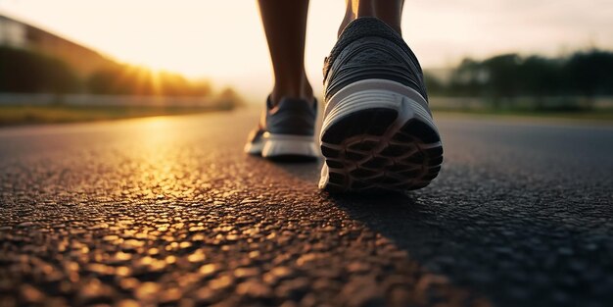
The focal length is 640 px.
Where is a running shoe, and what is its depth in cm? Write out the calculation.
Pixel: (376, 114)
Edges: (366, 18), (384, 188)
Span in the image = √((384 - 366)² + (188 - 18)²) = 171 px
Physical span ≈ 14.8 cm
Distance from the camera = focal length × physical span / span in the image = 640 × 14.8 / 171 = 55.4 cm
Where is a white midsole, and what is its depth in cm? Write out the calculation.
Pixel: (377, 100)
Edges: (326, 104), (426, 102)
Span in the image = √((426 - 326)² + (104 - 102)²) = 100 px
Physical span ≈ 8.5 cm
Distance from the camera = focal length × physical span / span in the image = 640 × 8.5 / 100 = 54.4 cm
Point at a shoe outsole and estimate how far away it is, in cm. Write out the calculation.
Pixel: (380, 147)
Edges: (323, 155), (440, 138)
Span in the image = √((440 - 323)² + (155 - 138)²) = 118 px
Physical span ≈ 9.9 cm
Distance from the camera = focal length × physical span / span in the image = 640 × 9.9 / 118 = 53.7 cm
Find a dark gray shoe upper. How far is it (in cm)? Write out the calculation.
Pixel: (371, 58)
Edges: (328, 56), (418, 62)
Span in the image = √((418 - 328)² + (62 - 56)²) = 90 px
Physical span ≈ 8.4 cm
Distance from the camera = focal length × physical span / span in the image = 640 × 8.4 / 90 = 59.7 cm
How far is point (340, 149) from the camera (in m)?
0.548
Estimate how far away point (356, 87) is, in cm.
56.6
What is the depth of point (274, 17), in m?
0.833
